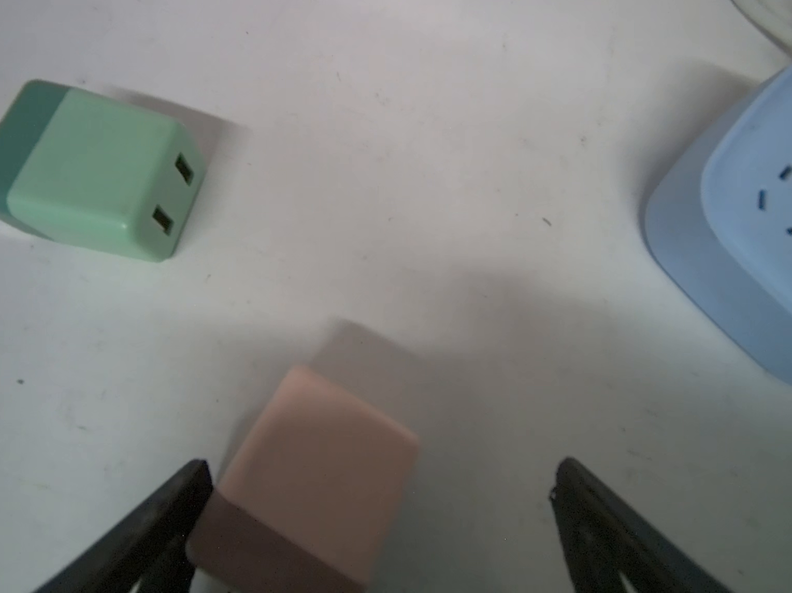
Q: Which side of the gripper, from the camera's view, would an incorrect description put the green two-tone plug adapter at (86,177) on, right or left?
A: right
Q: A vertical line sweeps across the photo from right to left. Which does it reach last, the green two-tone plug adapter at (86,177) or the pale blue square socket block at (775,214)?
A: the green two-tone plug adapter
